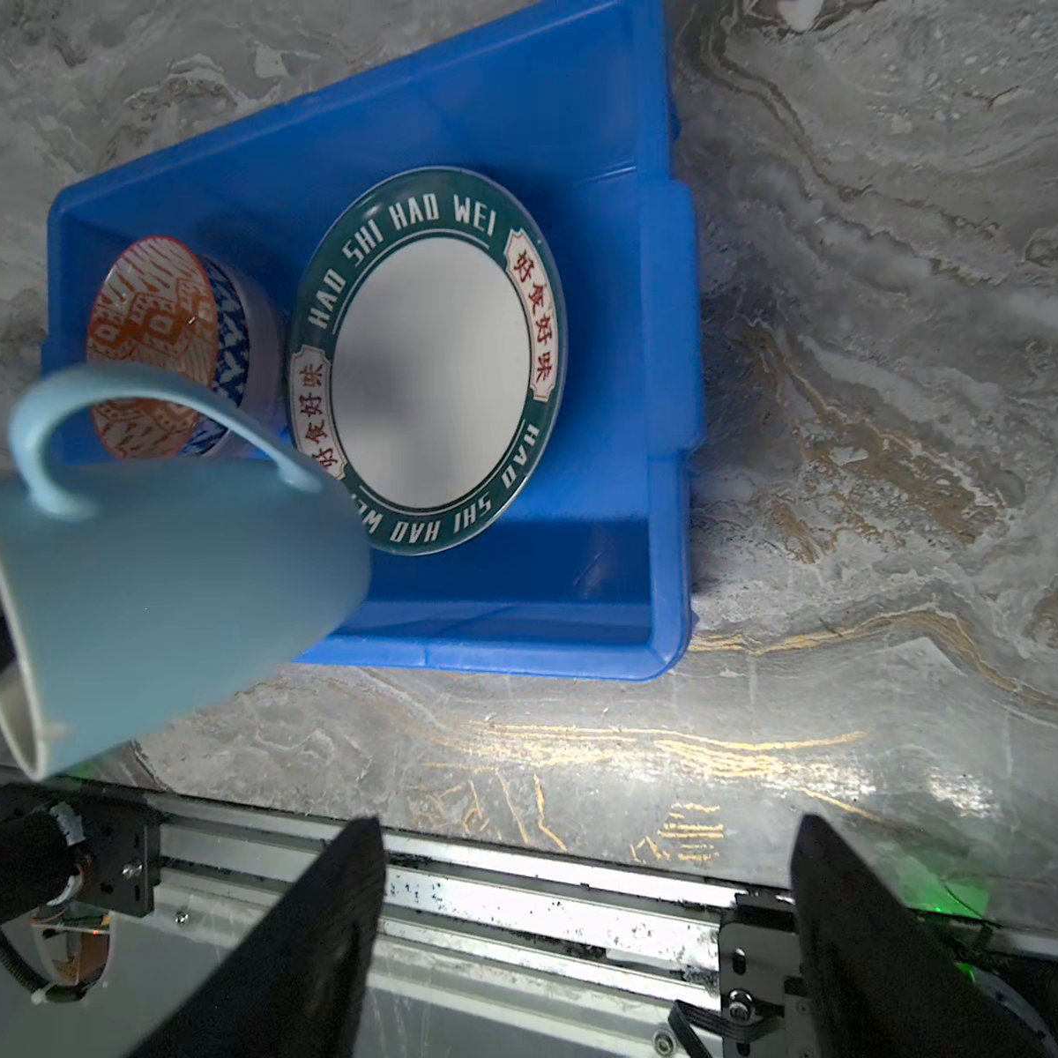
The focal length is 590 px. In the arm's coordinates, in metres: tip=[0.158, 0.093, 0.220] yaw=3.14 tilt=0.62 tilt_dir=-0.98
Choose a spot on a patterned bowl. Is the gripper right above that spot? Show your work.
Patterned bowl: pixel (154, 337)
Going straight down, the gripper lands at: (741, 639)
Offset right in the image ≈ -0.327 m
Offset up in the image ≈ 0.159 m
Image right, in the arm's axes = (cos(yaw), sin(yaw)) = (cos(3.14), sin(3.14)) = (-1.000, 0.002)
Image up, in the arm's axes = (-sin(yaw), cos(yaw)) = (-0.002, -1.000)
Move = offset right × image right + offset up × image up = -0.327 × (-1.000, 0.002) + 0.159 × (-0.002, -1.000) = (0.327, -0.160) m
New position = tip + move = (0.158, 0.093) + (0.327, -0.160) = (0.485, -0.067) m
Length of the move = √(0.327² + (-0.160)²) = 0.364 m
Lined up (within 0.02 m)? 0.364 ≥ 0.02, so no
